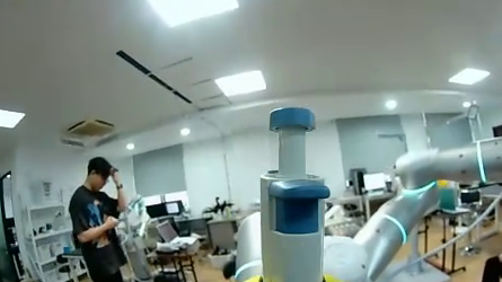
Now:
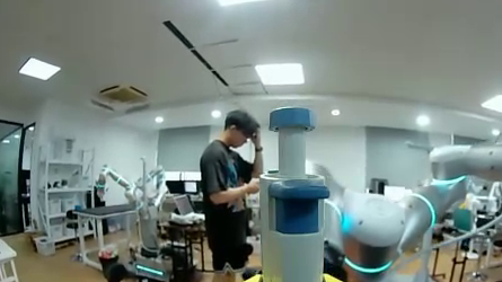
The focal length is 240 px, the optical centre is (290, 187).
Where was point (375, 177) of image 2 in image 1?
[352, 168]
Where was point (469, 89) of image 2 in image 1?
[434, 68]
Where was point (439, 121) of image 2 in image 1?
[407, 102]
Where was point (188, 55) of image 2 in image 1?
[146, 80]
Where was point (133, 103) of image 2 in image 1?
[102, 135]
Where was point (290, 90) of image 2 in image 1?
[253, 97]
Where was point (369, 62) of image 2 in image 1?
[328, 58]
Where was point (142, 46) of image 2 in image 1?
[100, 80]
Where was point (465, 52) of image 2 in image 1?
[424, 33]
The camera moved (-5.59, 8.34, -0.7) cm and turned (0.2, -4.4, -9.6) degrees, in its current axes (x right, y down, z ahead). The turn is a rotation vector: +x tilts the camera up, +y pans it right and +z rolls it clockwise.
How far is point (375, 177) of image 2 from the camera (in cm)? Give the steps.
Match in image 1: (352, 168)
Lens distortion: small
With the camera's turn undone = (352, 168) rotated by (-0.2, 4.4, 9.6) degrees = (374, 181)
Shift in y = 181 - 177 = 4 px, too small to triangulate
Depth by eye ≈ 527.7 cm
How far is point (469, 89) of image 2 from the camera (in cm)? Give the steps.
Match in image 1: (434, 68)
Lens distortion: too large to triangulate
Depth by eye ≈ 261.1 cm
